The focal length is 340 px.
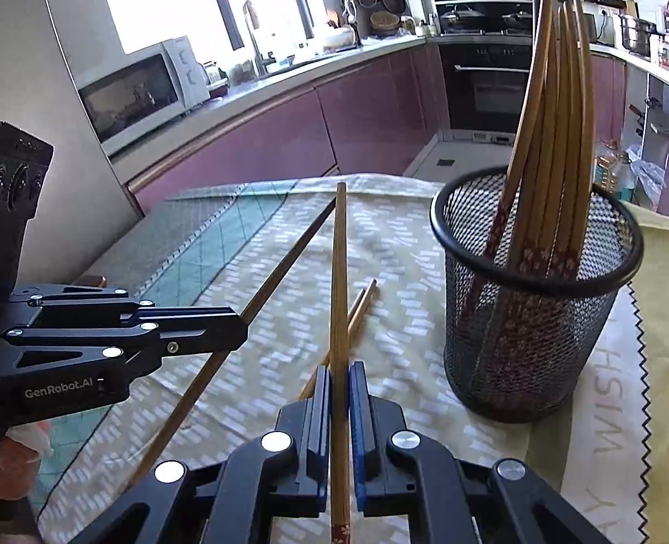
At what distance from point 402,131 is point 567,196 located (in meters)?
1.814

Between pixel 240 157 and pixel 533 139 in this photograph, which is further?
pixel 240 157

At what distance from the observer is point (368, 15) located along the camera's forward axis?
2101mm

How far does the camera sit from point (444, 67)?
6.252 ft

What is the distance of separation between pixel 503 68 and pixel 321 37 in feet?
3.789

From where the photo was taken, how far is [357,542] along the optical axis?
119 millimetres

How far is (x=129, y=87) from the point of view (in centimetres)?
69.1

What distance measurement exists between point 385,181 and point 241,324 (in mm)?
241

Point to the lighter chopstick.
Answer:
(338,269)

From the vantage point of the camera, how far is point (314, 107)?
41.83 inches

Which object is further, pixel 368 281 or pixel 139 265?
pixel 139 265

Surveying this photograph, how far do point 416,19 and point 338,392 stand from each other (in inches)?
113.30

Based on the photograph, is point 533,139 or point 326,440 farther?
point 533,139

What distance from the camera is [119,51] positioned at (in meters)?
0.894

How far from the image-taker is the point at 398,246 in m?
0.271

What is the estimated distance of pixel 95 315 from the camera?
0.469ft

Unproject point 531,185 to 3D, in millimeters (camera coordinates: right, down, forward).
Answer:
(90, -41, 135)

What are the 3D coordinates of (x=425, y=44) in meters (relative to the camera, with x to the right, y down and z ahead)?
(0.599, -1.530, 1.858)
